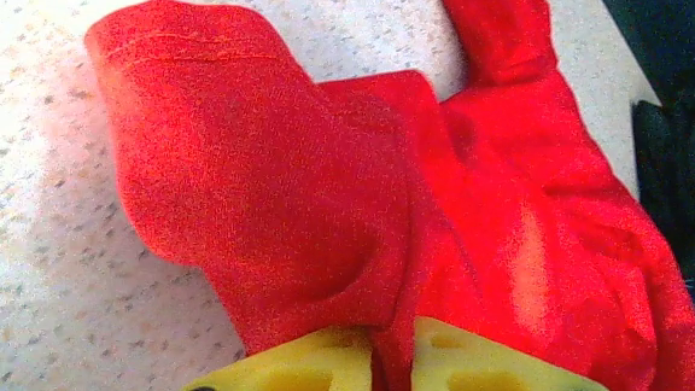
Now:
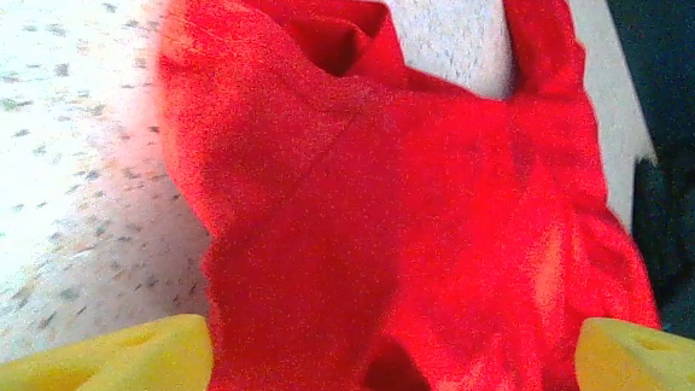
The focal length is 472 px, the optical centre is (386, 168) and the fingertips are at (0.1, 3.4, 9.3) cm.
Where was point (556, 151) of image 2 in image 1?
[524, 138]
